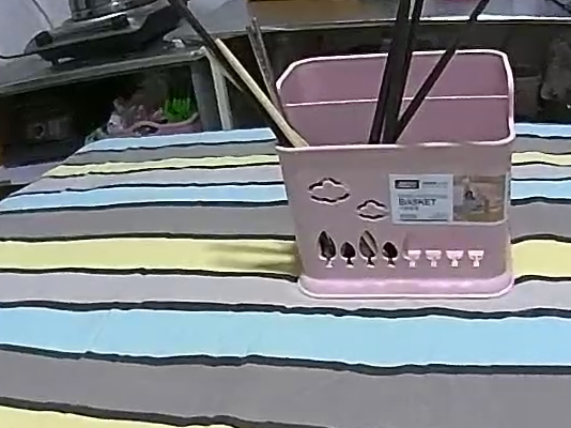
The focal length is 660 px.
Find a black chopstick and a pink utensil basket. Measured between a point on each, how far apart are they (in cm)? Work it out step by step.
Black chopstick: at (396, 138), depth ≈ 37.8 cm
Pink utensil basket: at (409, 220), depth ≈ 40.5 cm
Gap across the image ≈ 4.7 cm
Depth gap = 40.5 − 37.8 = 2.7 cm
Straight-line distance = √(gap across the image² + depth gap²) = √(4.7² + 2.7²) = 5.4 cm
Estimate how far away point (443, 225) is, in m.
0.403
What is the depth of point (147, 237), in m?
0.539
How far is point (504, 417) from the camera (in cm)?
32.5
